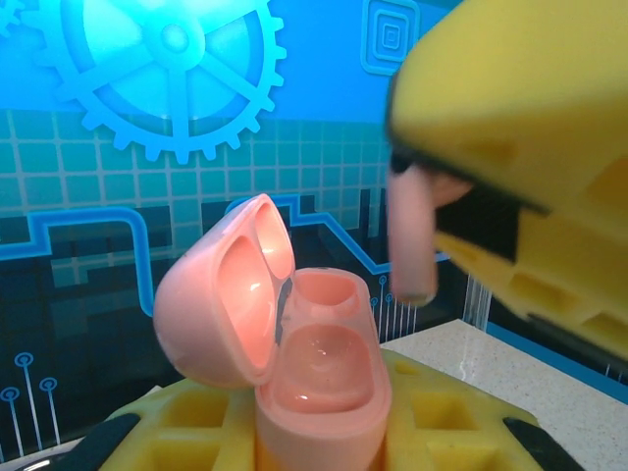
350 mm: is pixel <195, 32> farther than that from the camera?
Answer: Yes.
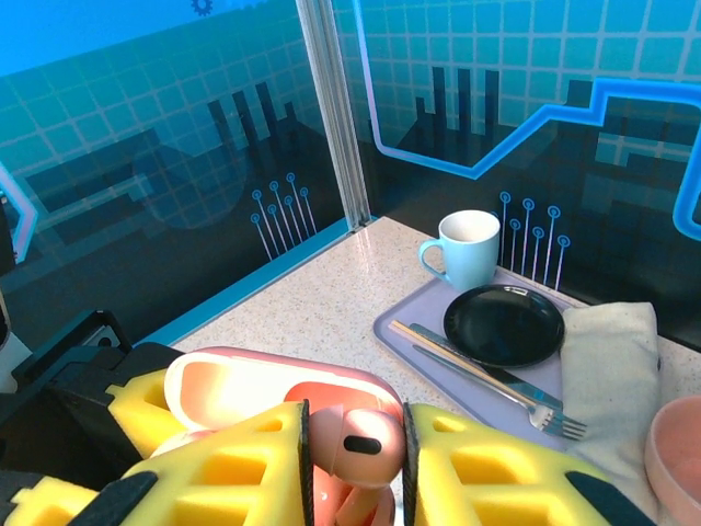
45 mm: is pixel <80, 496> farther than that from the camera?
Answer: Yes.
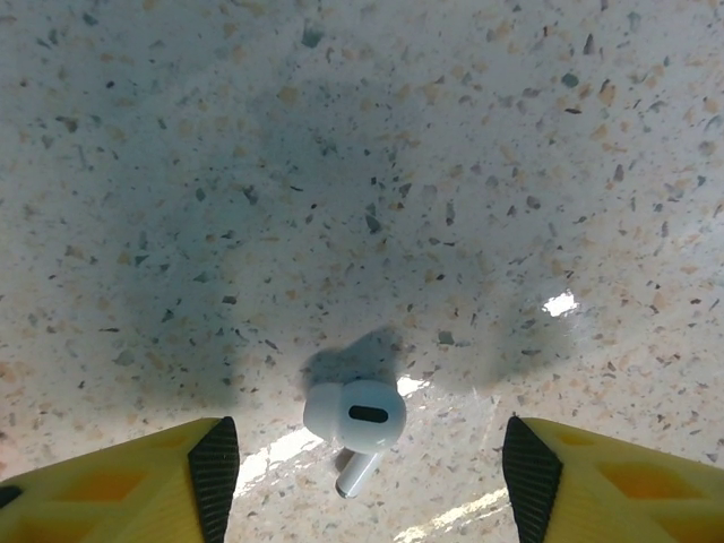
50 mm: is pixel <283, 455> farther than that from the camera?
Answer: Yes.
